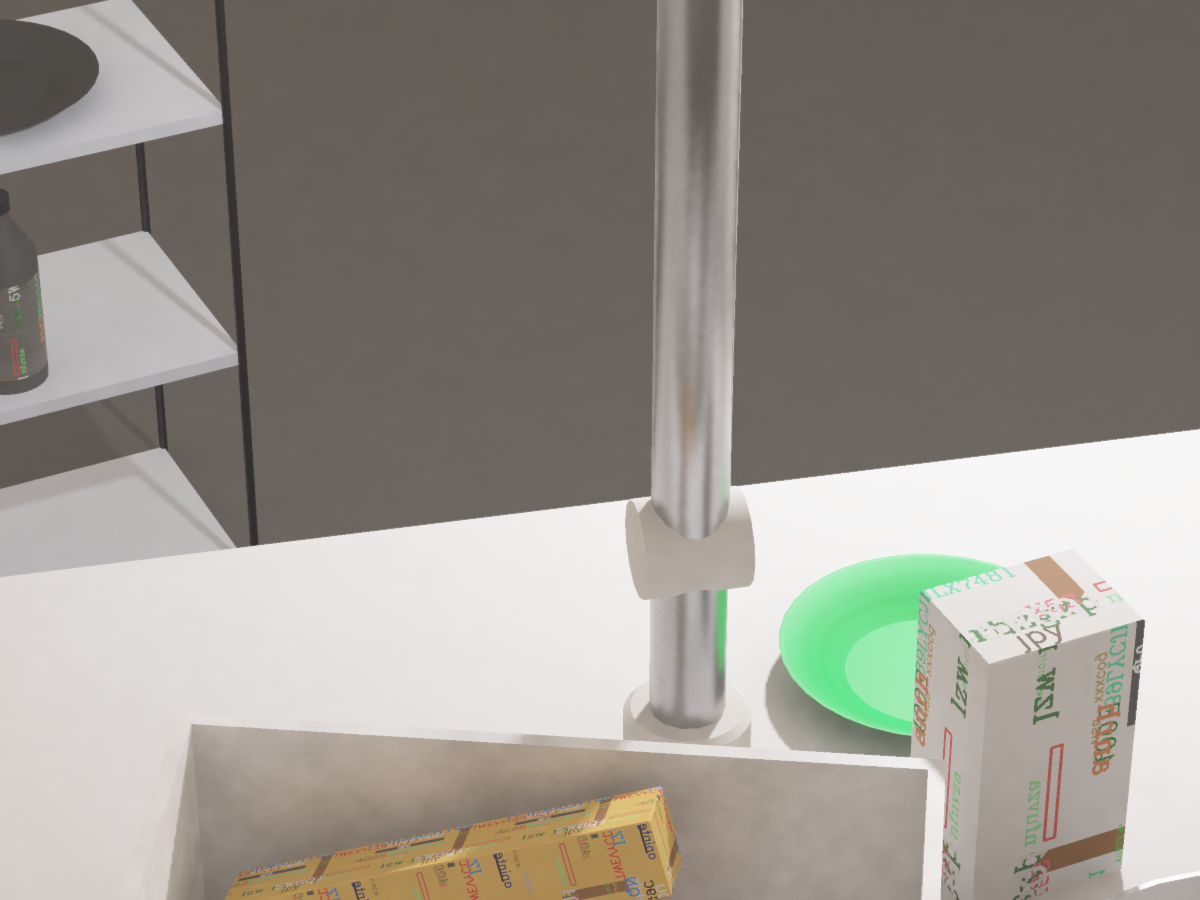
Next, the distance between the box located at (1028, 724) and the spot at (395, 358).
~2.18 meters
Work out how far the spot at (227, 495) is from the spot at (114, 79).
~0.54 meters
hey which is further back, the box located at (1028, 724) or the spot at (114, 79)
The spot at (114, 79)
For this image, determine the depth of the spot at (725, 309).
~1.84 meters
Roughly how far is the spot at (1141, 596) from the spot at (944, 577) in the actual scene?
~0.12 meters
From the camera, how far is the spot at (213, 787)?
~1.87 meters
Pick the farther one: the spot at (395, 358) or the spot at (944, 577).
The spot at (395, 358)
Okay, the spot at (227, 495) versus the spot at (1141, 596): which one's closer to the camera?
The spot at (1141, 596)
